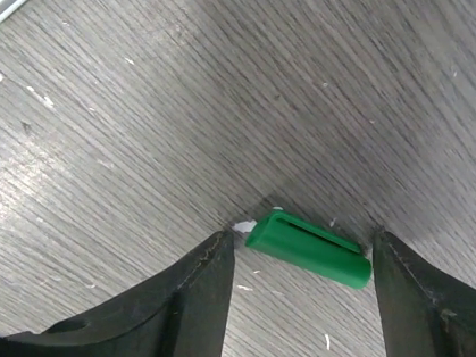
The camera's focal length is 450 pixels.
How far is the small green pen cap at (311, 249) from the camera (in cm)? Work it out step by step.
Real size ≈ 1.4 cm
Opposite edges: (304, 268), (320, 228)
Apparent size = √((320 − 304)² + (268 − 228)²) = 43 px
Distance = focal length × real size ÷ apparent size = 450 × 1.4 ÷ 43 = 14.7 cm
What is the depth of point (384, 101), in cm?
12.3
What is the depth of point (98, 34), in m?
0.11
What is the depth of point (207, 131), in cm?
12.8
